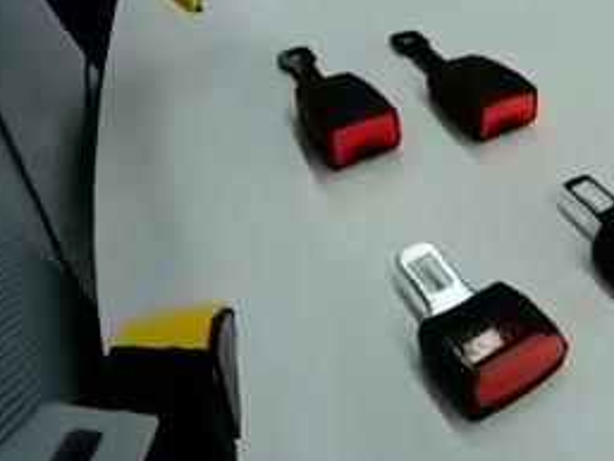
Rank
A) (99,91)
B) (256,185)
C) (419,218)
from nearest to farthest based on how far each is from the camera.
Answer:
(419,218) < (256,185) < (99,91)

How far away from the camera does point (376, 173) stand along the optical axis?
12.38 inches

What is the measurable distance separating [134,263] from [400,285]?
0.153 meters

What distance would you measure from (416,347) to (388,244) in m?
0.066

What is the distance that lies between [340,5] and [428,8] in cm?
9.6

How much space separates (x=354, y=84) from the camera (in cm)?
33.1

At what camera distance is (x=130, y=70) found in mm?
452

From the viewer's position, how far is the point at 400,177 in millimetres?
308

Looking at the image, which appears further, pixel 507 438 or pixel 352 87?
pixel 352 87

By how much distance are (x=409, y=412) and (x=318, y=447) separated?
0.139 feet

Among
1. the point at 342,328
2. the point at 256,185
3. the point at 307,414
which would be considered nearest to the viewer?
the point at 307,414

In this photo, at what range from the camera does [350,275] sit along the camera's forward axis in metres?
0.264

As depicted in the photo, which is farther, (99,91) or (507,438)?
(99,91)

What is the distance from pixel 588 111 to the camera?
0.326 m

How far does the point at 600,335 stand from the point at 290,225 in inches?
6.91

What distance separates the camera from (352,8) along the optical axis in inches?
19.51

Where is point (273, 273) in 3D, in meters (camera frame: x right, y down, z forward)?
(-0.019, 0.023, 0.273)

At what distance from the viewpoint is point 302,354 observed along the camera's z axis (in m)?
0.237

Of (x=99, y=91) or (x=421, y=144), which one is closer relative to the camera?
(x=421, y=144)

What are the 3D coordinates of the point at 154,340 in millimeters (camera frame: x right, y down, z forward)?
(-36, 26, 112)

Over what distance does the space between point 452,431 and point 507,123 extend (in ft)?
0.675

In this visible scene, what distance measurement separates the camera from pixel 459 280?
248mm

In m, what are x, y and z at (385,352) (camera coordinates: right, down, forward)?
(0.033, 0.057, 0.231)
